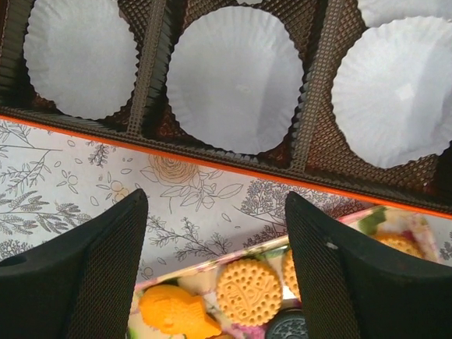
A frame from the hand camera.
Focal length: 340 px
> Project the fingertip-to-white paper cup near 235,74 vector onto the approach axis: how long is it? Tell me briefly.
The white paper cup near 235,74: 10.3 cm.
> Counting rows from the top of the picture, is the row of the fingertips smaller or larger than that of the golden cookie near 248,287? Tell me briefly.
The row number is smaller for the fingertips.
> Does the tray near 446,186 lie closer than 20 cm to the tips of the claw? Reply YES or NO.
YES
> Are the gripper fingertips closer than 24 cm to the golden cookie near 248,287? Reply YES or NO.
YES
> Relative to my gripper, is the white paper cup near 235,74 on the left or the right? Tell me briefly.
Easy: right.
